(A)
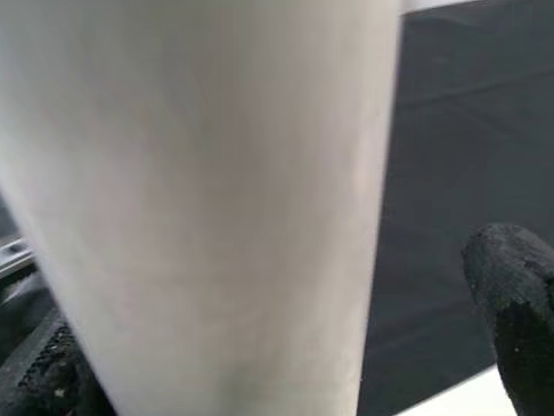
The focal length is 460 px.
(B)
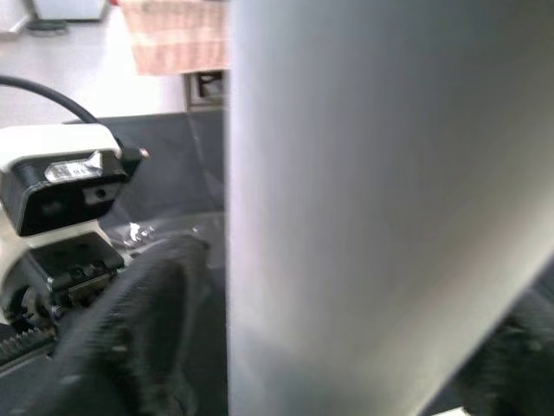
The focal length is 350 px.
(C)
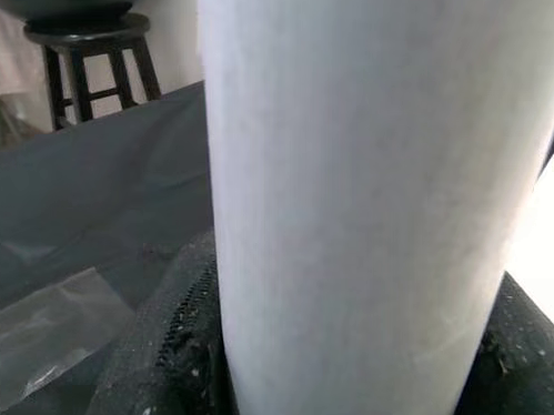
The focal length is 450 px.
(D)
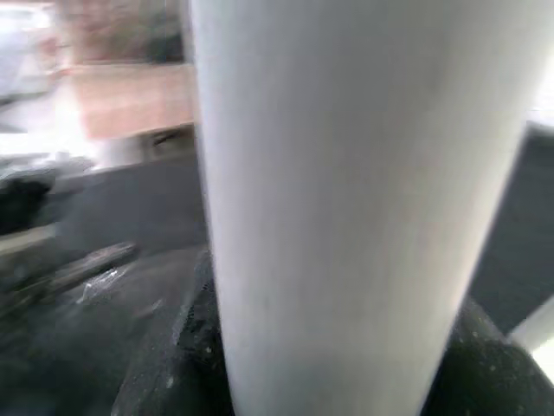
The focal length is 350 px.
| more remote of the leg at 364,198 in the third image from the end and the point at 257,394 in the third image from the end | the point at 257,394 in the third image from the end |
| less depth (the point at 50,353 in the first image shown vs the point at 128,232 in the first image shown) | the point at 128,232 in the first image shown |
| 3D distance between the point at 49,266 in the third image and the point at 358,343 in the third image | 24.1 cm |
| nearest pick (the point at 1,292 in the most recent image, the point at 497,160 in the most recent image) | the point at 497,160 in the most recent image |
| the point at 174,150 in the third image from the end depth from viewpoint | 37.9 cm |
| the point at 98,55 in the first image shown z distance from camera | 3.6 cm |
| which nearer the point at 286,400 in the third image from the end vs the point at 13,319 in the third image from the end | the point at 286,400 in the third image from the end |
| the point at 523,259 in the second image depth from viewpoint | 5.2 cm |
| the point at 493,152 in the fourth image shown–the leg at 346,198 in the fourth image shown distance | 2.0 cm |
